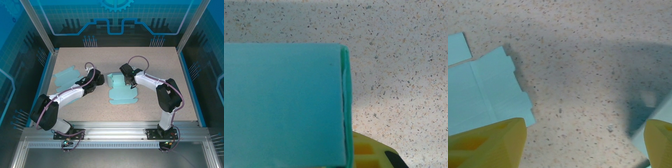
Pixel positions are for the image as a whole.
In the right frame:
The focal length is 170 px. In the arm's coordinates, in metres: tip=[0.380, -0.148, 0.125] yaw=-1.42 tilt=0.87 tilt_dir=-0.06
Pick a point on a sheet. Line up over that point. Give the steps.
Sheet: at (481, 91)
Spot straight below the gripper: (561, 129)
Error right in the image ≈ -0.091 m
Error up in the image ≈ 0.039 m
Image right, in the arm's axes = (cos(yaw), sin(yaw)) = (cos(-1.42), sin(-1.42)) = (0.150, -0.989)
Image up, in the arm's axes = (-sin(yaw), cos(yaw)) = (0.989, 0.150)
Move = error right × image right + error up × image up = -0.091 × (0.150, -0.989) + 0.039 × (0.989, 0.150) = (0.025, 0.096) m
Target = tip + move = (0.380, -0.148) + (0.025, 0.096) = (0.405, -0.052) m
Length of the move = √(0.025² + 0.096²) = 0.099 m
Lined up before moving (within 0.02 m)? 0.099 ≥ 0.02, so no
